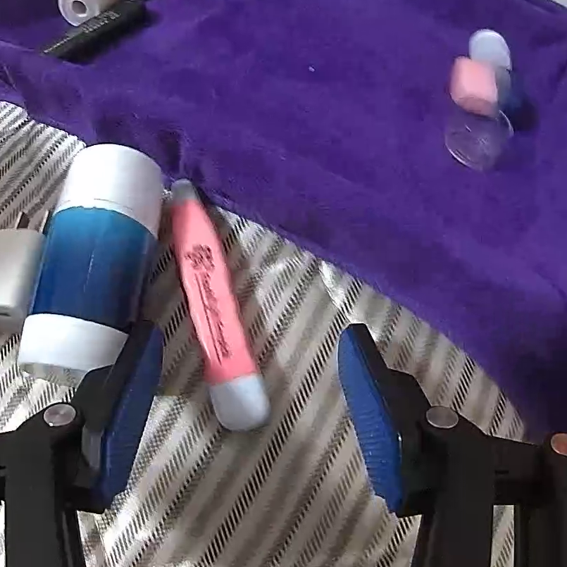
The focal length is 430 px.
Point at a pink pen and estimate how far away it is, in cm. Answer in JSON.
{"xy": [234, 381], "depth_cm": 11.8}
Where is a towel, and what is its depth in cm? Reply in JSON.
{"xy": [284, 79], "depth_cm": 19.9}
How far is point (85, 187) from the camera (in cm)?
12.6
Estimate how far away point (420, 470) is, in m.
0.061
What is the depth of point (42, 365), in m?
0.103
